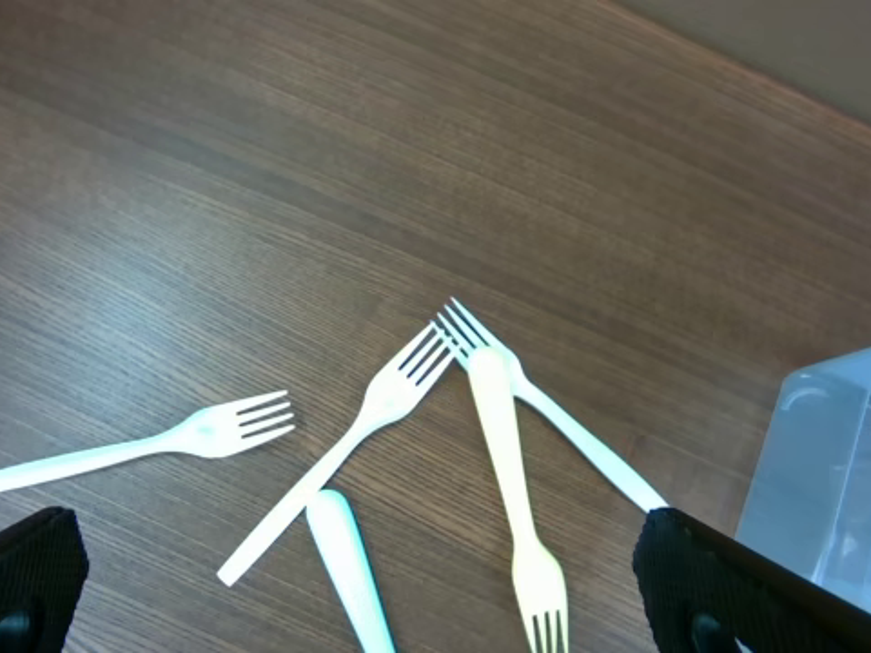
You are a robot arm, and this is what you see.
Horizontally speaking, is the container near (x=842, y=517) right of the tool tip?
A: No
B: Yes

B: Yes

What forward distance along the approach axis separates the fingertips from the angled fork near (x=222, y=432)?
A: 123 millimeters
B: 182 millimeters

B: 182 millimeters

How far in front of the tool tip does the container near (x=842, y=517) sit along the gripper's pointing direction, ignoring sideways offset?
A: 87 millimeters
B: 127 millimeters

B: 127 millimeters

how far is the long fork near (x=407, y=378) in front of gripper along the direction its pointing
A: 211 millimeters
B: 345 millimeters

A: 211 millimeters

Where is the angled fork near (x=222, y=432) left-right relative to the gripper fingers, and how far?
A: 75 millimeters left
B: 75 millimeters right

A: 75 millimeters left

